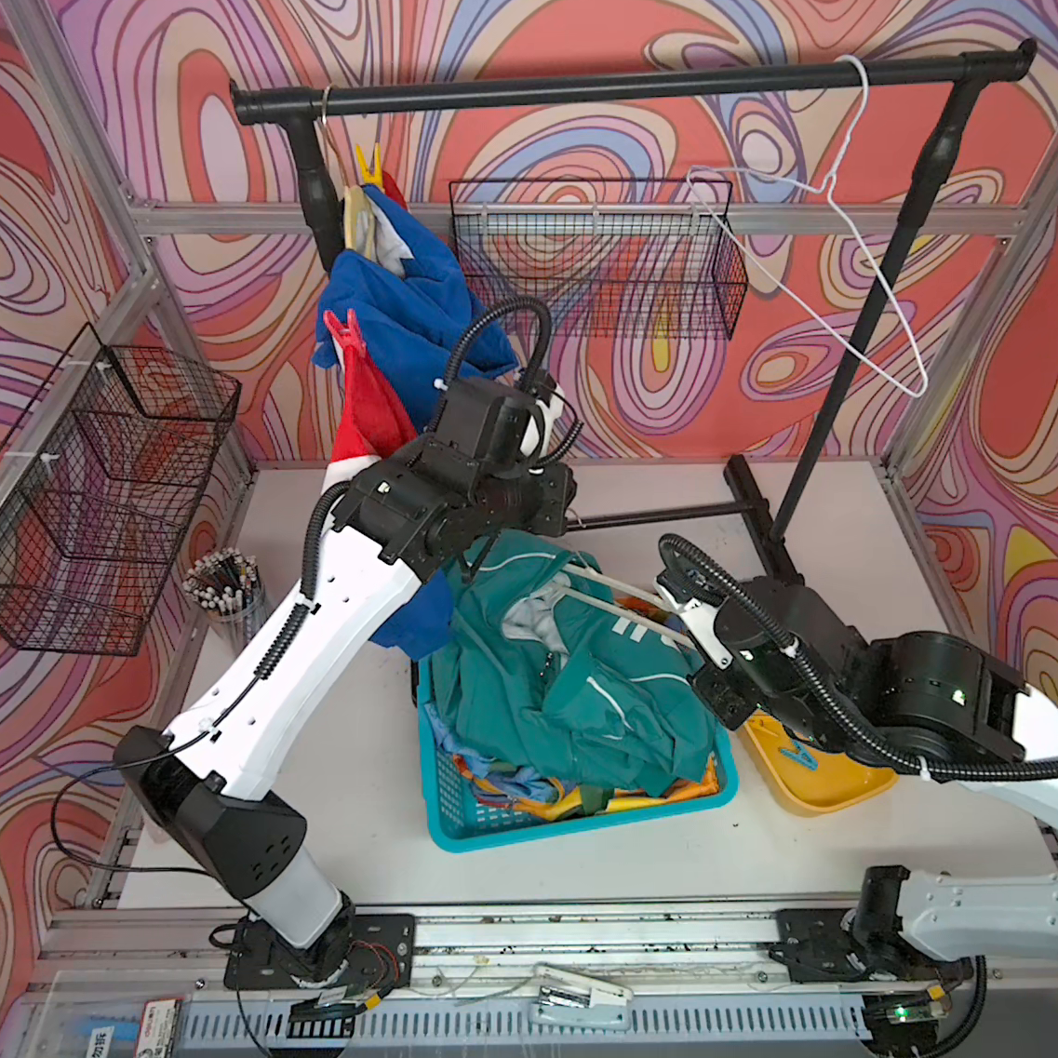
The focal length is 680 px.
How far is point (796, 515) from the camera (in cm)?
102.2
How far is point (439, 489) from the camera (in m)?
0.484
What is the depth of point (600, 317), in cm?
106.2
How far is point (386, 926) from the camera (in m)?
0.769
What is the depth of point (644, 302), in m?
1.030
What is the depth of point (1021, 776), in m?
0.393
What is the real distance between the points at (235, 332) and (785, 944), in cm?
110.7
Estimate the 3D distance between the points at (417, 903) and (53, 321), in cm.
79.0
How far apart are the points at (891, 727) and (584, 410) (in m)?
0.845
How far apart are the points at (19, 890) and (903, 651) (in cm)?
89.3
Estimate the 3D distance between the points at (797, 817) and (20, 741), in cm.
89.5
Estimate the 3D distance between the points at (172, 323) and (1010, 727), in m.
1.099
